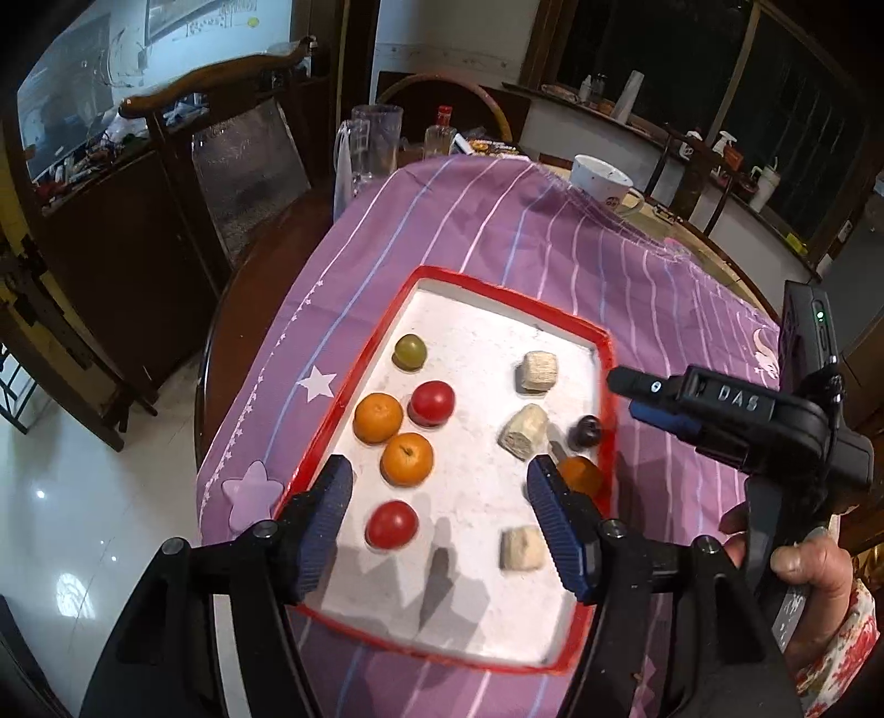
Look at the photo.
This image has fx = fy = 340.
Prompt: in the image, relative to the orange fruit at [377, 417], is the white mug at [600, 180] left or right?
Response: right

Prompt: Is the width of the orange fruit at [377, 417] smaller than 0.7 in? Write 1 for yes and 0 for no.
Response: 0

Prompt: In terms of the image's left and right, which way does the red-rimmed tray at [604, 354] go to reach the orange fruit at [377, 417]?
Response: left

